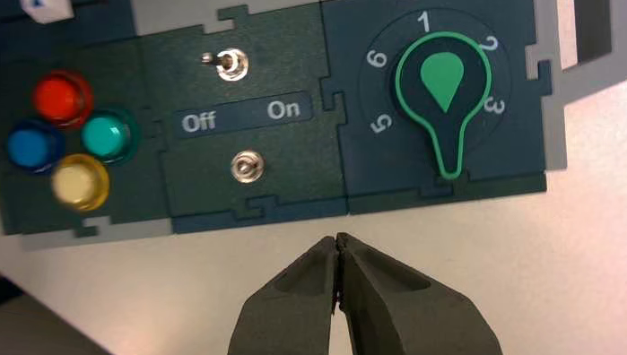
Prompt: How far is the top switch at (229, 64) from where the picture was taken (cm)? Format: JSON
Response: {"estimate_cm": 20}

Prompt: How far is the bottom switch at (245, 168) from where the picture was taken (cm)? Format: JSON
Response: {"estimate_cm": 20}

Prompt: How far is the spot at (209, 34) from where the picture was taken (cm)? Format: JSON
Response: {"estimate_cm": 20}

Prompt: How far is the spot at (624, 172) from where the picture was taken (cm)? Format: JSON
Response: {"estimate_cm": 25}

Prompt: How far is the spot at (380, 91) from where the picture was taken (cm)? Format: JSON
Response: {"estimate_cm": 19}

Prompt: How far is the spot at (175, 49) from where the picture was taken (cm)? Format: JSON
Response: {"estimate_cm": 20}

